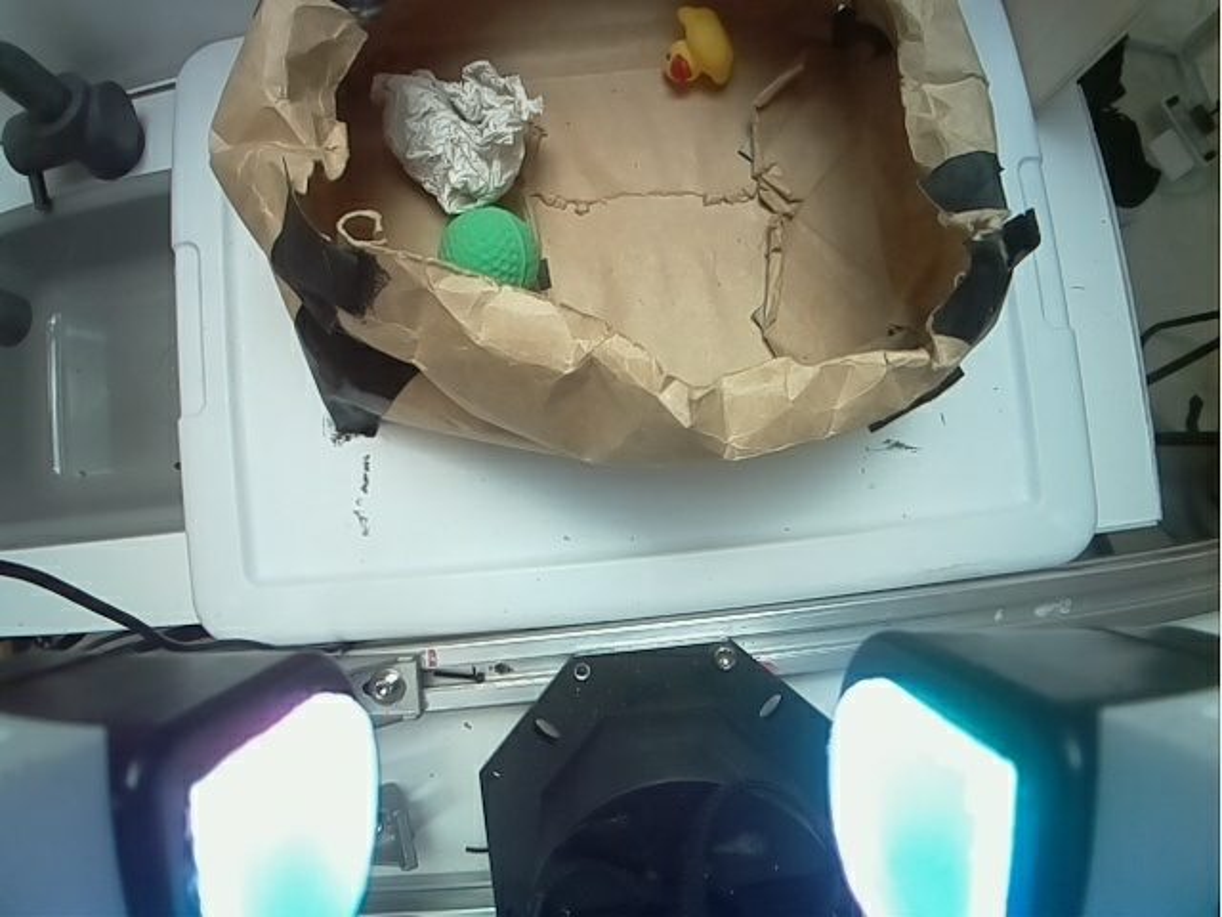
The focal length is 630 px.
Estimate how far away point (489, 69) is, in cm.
25.8
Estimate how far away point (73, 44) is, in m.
0.278
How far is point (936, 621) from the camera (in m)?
0.284
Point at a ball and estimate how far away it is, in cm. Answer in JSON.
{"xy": [487, 243], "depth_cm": 24.6}
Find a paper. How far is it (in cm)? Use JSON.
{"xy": [459, 130], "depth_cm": 24.9}
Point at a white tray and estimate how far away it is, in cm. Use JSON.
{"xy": [629, 535], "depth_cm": 28.6}
